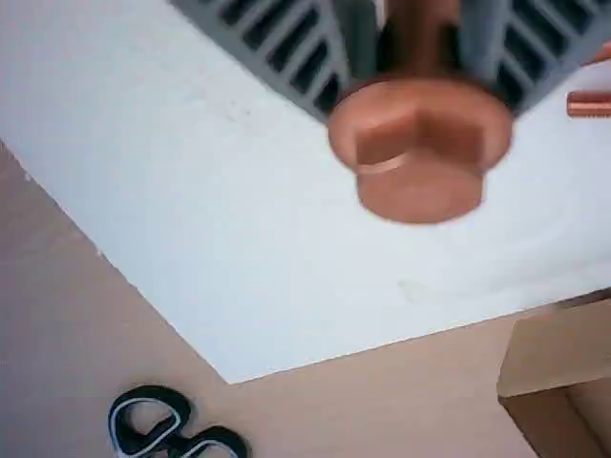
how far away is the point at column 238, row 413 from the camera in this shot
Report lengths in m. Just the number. 0.288
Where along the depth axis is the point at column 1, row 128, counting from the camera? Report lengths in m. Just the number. 0.239
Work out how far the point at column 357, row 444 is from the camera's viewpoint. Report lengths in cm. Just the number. 28.6
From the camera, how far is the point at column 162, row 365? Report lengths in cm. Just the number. 28.5
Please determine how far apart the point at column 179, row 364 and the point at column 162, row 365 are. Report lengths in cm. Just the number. 1.2
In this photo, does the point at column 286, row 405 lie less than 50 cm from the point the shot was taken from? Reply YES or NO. YES
